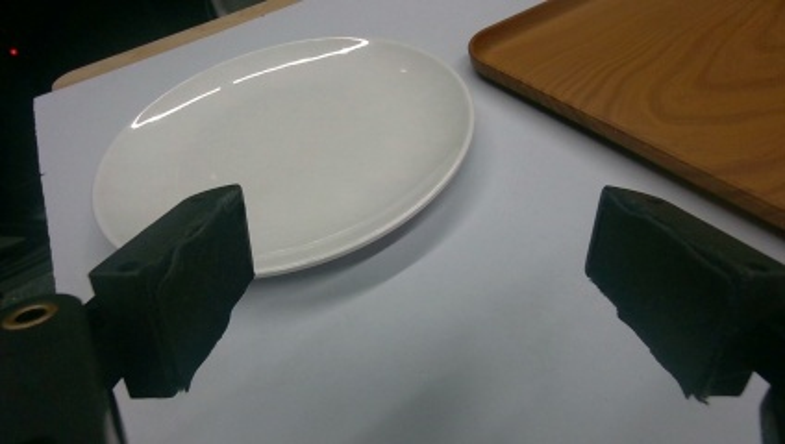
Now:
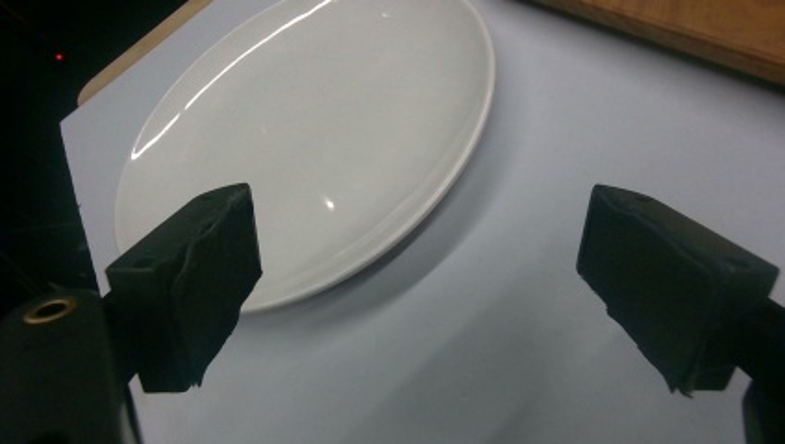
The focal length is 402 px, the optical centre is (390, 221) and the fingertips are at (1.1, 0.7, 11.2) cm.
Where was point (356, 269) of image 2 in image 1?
[332, 256]
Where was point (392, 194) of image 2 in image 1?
[371, 204]
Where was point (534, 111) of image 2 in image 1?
[499, 163]
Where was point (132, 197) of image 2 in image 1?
[114, 169]
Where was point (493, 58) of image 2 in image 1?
[473, 119]
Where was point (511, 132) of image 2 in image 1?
[479, 175]
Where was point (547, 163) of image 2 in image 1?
[508, 201]
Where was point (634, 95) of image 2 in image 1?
[577, 165]
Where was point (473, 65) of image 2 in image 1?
[455, 122]
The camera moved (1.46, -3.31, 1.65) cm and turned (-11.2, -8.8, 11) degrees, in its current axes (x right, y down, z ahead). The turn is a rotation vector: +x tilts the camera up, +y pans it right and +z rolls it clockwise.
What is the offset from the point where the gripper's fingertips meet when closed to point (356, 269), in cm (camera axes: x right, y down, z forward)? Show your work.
Same point in image 1: (332, 256)
Lens distortion: small
Corrected for the turn = (332, 256) rotated by (11.2, 8.8, -11) degrees = (394, 182)
Parallax in y = 182 - 269 = -87 px
Pixels from centre = 182 - 221 = -39 px
Depth = (focal length · move down - pixels from centre · move ahead) / parallax = (402 · (-3.31) - (-39) · 1.65) / (-87) = (-1330.62 - (-64.35)) / (-87) = -1266.27 / (-87) = 14.6 cm
Right of the camera = (x - centre x) · depth / focal length = (356 - 390) · 14.6 / 402 = -1.2 cm
Down from the camera = (y - centre y) · depth / focal length = (269 - 221) · 14.6 / 402 = 1.7 cm
From the fingertips = (right, down, depth) - fingertips = (-1.2, 1.7, 14.6) - (1.1, 0.7, 11.2) = (-2.3, 1.0, 3.4) cm
Is that point where the fingertips would close? no
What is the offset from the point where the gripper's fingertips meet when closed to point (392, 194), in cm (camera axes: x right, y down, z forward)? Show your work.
Same point in image 1: (371, 204)
Lens distortion: small
Corrected for the turn = (371, 204) rotated by (11.2, 8.8, -11) degrees = (422, 122)
Parallax in y = 122 - 194 = -72 px
Pixels from centre = 122 - 221 = -99 px
Depth = (focal length · move down - pixels from centre · move ahead) / parallax = (402 · (-3.31) - (-99) · 1.65) / (-72) = (-1330.62 - (-163.35)) / (-72) = -1167.27 / (-72) = 16.2 cm
Right of the camera = (x - centre x) · depth / focal length = (392 - 390) · 16.2 / 402 = 0.1 cm
Down from the camera = (y - centre y) · depth / focal length = (194 - 221) · 16.2 / 402 = -1.1 cm
From the fingertips = (right, down, depth) - fingertips = (0.1, -1.1, 16.2) - (1.1, 0.7, 11.2) = (-1.0, -1.8, 5.0) cm
Is that point where the fingertips would close? no
